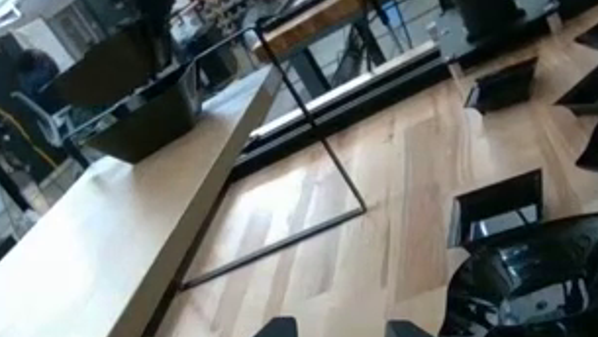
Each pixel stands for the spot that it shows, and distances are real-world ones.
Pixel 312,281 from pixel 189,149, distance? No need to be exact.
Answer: 0.17 metres
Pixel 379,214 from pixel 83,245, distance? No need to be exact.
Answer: 0.29 metres
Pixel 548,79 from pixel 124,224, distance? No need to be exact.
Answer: 0.45 metres
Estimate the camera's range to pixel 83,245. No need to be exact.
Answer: 0.36 metres
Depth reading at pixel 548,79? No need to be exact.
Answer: 0.63 metres
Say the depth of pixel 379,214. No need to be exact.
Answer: 0.57 metres
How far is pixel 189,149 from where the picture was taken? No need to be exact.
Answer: 0.43 metres
